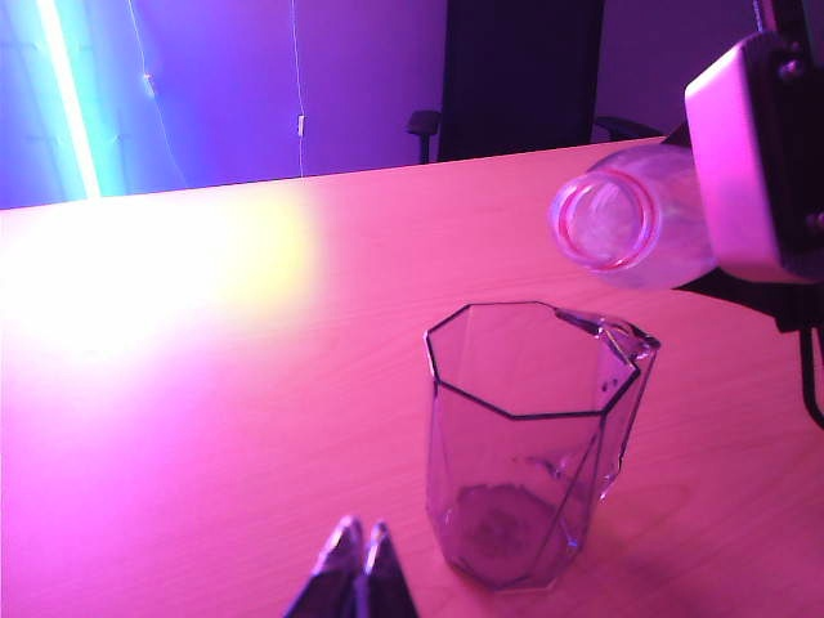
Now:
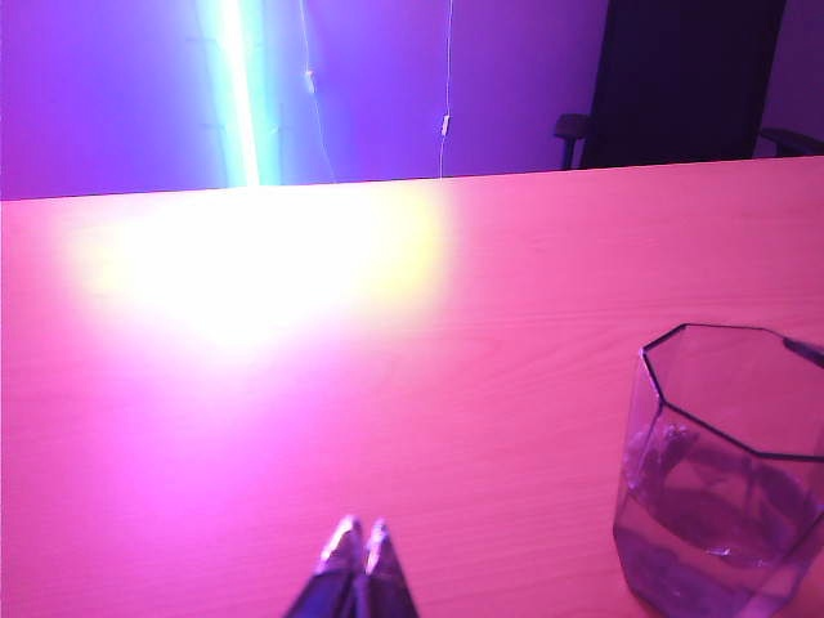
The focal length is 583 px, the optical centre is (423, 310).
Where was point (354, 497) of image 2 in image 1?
[174, 519]
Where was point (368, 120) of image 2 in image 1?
[218, 123]
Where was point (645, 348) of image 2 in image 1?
[430, 331]
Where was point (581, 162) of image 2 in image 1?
[438, 155]
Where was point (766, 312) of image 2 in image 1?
[581, 286]
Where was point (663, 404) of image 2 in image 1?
[438, 383]
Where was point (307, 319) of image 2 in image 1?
[128, 339]
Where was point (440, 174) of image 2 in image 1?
[302, 173]
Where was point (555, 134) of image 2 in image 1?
[409, 131]
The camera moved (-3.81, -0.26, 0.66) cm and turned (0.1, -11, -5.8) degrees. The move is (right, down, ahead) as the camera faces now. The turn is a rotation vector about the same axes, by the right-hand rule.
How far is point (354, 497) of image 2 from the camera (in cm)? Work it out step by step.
In image 1: (174, 519)
Lens distortion: small
Corrected for the turn = (174, 519) rotated by (-0.1, 11, 5.8) degrees = (279, 488)
Shift in x = 279 - 354 = -75 px
Pixels from centre = 279 - 423 = -144 px
Depth = (focal length × move right - pixels from centre × move ahead) / shift = (583 × (-3.81) - (-144) × 0.66) / (-75) = (-2221.23 - (-95.04)) / (-75) = -2126.19 / (-75) = 28.3 cm
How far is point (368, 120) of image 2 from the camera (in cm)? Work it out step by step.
In image 1: (218, 123)
Lens distortion: small
Corrected for the turn = (218, 123) rotated by (-0.1, 11, 5.8) degrees = (356, 119)
Shift in x = 356 - 368 = -12 px
Pixels from centre = 356 - 423 = -67 px
Depth = (focal length × move right - pixels from centre × move ahead) / shift = (583 × (-3.81) - (-67) × 0.66) / (-12) = (-2221.23 - (-44.22)) / (-12) = -2177.01 / (-12) = 181.4 cm
